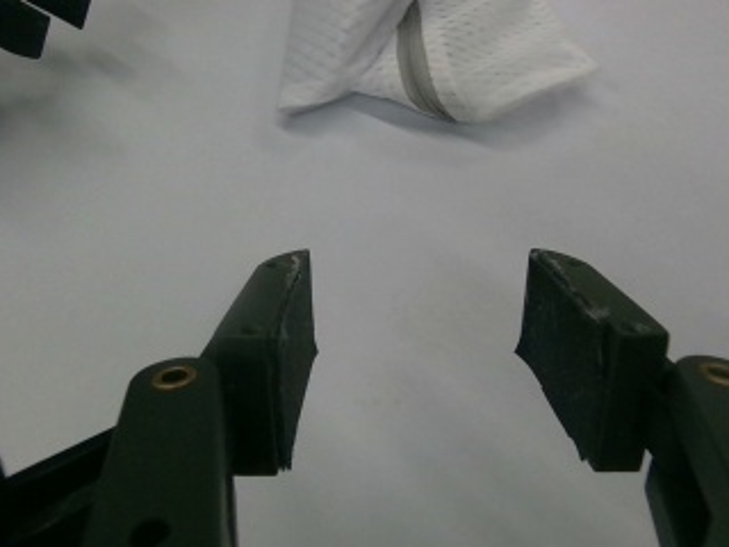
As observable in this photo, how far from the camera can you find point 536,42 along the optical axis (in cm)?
21.5

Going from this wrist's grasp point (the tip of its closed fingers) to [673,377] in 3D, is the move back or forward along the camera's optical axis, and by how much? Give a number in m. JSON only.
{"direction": "back", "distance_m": 0.044}

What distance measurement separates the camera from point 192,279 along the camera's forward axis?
0.723 ft

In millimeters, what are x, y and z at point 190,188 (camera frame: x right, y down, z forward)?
(-86, -42, 250)

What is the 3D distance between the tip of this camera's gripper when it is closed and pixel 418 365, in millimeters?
69

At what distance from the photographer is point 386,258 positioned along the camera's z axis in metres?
0.201

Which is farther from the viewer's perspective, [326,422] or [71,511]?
[326,422]

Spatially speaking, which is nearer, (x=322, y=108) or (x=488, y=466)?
(x=488, y=466)

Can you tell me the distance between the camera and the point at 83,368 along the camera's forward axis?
0.696ft

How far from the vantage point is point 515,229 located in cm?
19.2

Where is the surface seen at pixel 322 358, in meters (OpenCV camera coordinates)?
(-0.015, 0.032, 0.186)

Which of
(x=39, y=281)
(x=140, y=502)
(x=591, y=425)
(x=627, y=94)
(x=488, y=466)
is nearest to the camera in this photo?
(x=140, y=502)

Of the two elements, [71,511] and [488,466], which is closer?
[71,511]

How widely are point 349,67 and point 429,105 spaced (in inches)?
1.70

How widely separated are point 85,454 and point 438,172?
0.180m

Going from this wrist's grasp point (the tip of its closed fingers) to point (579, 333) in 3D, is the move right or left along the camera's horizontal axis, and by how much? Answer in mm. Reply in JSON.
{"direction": "right", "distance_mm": 20}

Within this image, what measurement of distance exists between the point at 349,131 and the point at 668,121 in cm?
14.1

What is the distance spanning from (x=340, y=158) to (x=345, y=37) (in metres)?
0.054

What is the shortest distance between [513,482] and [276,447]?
0.103 m

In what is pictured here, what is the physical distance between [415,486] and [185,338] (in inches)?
4.33

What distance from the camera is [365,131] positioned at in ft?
0.786

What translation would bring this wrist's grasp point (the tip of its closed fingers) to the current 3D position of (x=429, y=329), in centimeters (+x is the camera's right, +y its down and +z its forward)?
(0.9, 1.4, 6.9)

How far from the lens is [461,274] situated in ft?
0.618

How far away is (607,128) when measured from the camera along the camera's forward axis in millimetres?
206

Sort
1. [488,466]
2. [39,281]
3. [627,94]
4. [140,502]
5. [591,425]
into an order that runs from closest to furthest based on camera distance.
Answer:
[140,502] < [591,425] < [488,466] < [627,94] < [39,281]

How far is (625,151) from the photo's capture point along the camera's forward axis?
0.198 meters

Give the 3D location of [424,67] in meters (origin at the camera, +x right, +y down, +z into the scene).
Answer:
(0.027, -0.090, 0.215)
